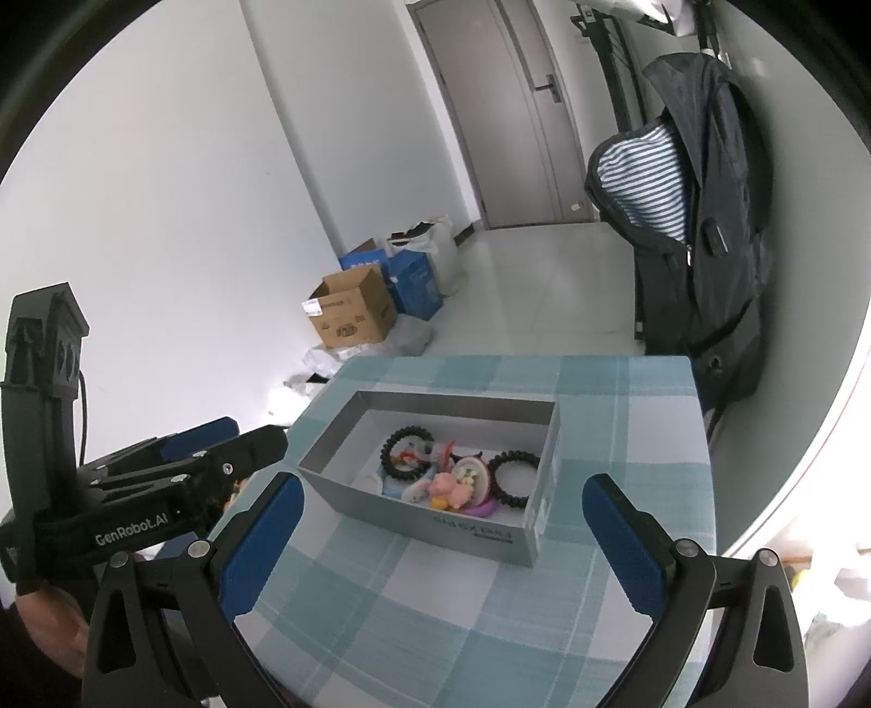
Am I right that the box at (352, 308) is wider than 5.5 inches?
yes
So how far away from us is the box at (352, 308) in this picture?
42.1 inches
